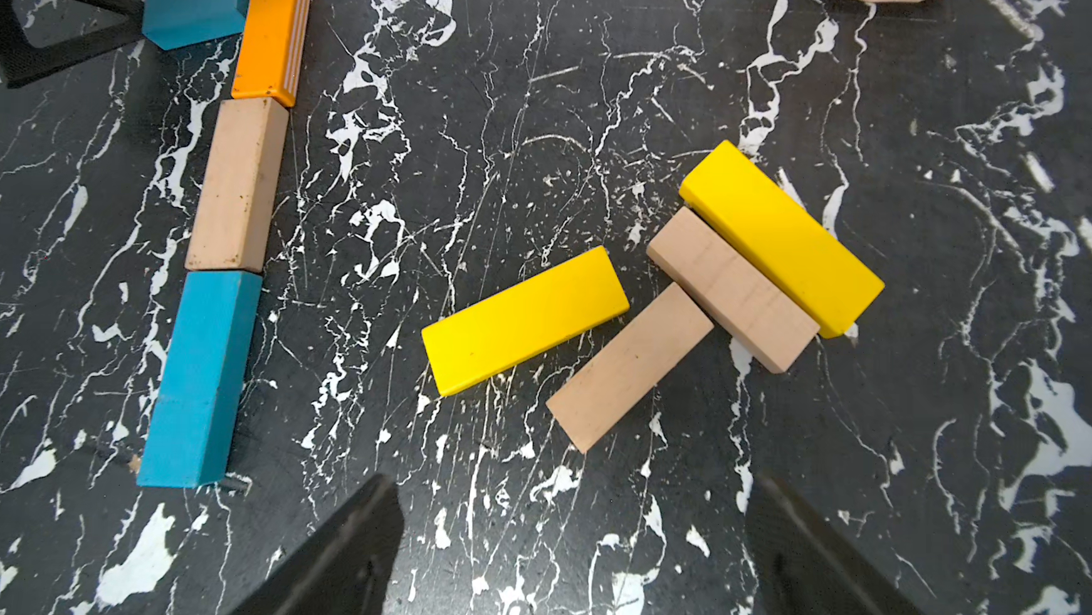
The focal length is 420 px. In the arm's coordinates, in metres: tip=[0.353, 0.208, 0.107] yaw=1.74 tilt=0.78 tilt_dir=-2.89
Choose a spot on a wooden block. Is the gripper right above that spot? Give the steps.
Wooden block: pixel (669, 325)
Spot straight below the gripper: (593, 451)
Gap right in the picture ~ 0.034 m
Gap up in the picture ~ 0.048 m
Picture right, in the arm's axes = (cos(yaw), sin(yaw)) = (cos(1.74), sin(1.74)) = (-0.168, 0.986)
Picture up, in the arm's axes = (-sin(yaw), cos(yaw)) = (-0.986, -0.168)
Move = gap right * picture right + gap up * picture up = 0.034 * (-0.168, 0.986) + 0.048 * (-0.986, -0.168) = (-0.053, 0.025) m
New position = tip + move = (0.353, 0.208) + (-0.053, 0.025) = (0.300, 0.233) m
Length of the move = sqrt((-0.053)**2 + 0.025**2) = 0.059 m
Lined up (within 0.02 m)? 0.059 >= 0.02, so no
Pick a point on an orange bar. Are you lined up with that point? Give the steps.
Orange bar: pixel (276, 19)
Spot straight below the gripper: (593, 451)
Gap right in the picture ~ -0.182 m
Gap up in the picture ~ 0.214 m
Picture right, in the arm's axes = (cos(yaw), sin(yaw)) = (cos(1.74), sin(1.74)) = (-0.168, 0.986)
Picture up, in the arm's axes = (-sin(yaw), cos(yaw)) = (-0.986, -0.168)
Move = gap right * picture right + gap up * picture up = -0.182 * (-0.168, 0.986) + 0.214 * (-0.986, -0.168) = (-0.180, -0.215) m
New position = tip + move = (0.353, 0.208) + (-0.180, -0.215) = (0.173, -0.007) m
Length of the move = sqrt((-0.180)**2 + (-0.215)**2) = 0.280 m
Lined up (within 0.02 m)? 0.280 >= 0.02, so no
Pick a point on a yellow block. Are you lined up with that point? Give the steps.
Yellow block: pixel (552, 307)
Spot straight below the gripper: (593, 451)
Gap right in the picture ~ -0.018 m
Gap up in the picture ~ 0.056 m
Picture right, in the arm's axes = (cos(yaw), sin(yaw)) = (cos(1.74), sin(1.74)) = (-0.168, 0.986)
Picture up, in the arm's axes = (-sin(yaw), cos(yaw)) = (-0.986, -0.168)
Move = gap right * picture right + gap up * picture up = -0.018 * (-0.168, 0.986) + 0.056 * (-0.986, -0.168) = (-0.052, -0.027) m
New position = tip + move = (0.353, 0.208) + (-0.052, -0.027) = (0.301, 0.181) m
Length of the move = sqrt((-0.052)**2 + (-0.027)**2) = 0.059 m
Lined up (within 0.02 m)? 0.059 >= 0.02, so no
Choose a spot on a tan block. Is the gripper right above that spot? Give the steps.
Tan block: pixel (235, 208)
Spot straight below the gripper: (593, 451)
Gap right in the picture ~ -0.181 m
Gap up in the picture ~ 0.104 m
Picture right, in the arm's axes = (cos(yaw), sin(yaw)) = (cos(1.74), sin(1.74)) = (-0.168, 0.986)
Picture up, in the arm's axes = (-sin(yaw), cos(yaw)) = (-0.986, -0.168)
Move = gap right * picture right + gap up * picture up = -0.181 * (-0.168, 0.986) + 0.104 * (-0.986, -0.168) = (-0.072, -0.196) m
New position = tip + move = (0.353, 0.208) + (-0.072, -0.196) = (0.281, 0.012) m
Length of the move = sqrt((-0.072)**2 + (-0.196)**2) = 0.209 m
Lined up (within 0.02 m)? 0.209 >= 0.02, so no
